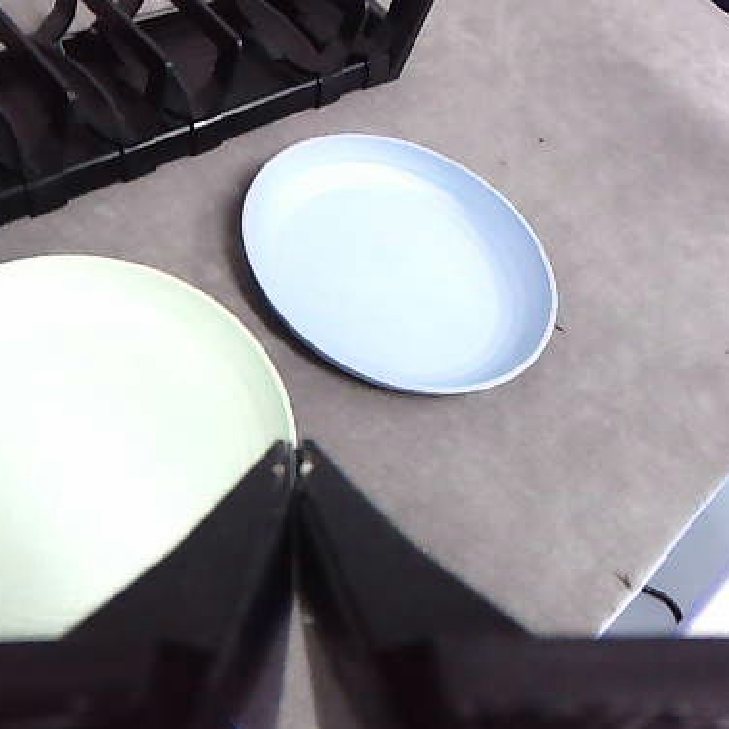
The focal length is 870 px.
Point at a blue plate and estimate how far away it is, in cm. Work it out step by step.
Pixel: (391, 258)
Edges: (248, 190), (547, 340)
Apparent span = √((547 − 248)² + (340 − 190)²) = 335 px
Real span ≈ 20.1 cm
Depth = focal length × real span / apparent span = 870 × 20.1 / 335 = 52.2 cm
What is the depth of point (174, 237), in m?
0.515
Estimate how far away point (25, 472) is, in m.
0.403
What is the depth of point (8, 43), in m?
0.475
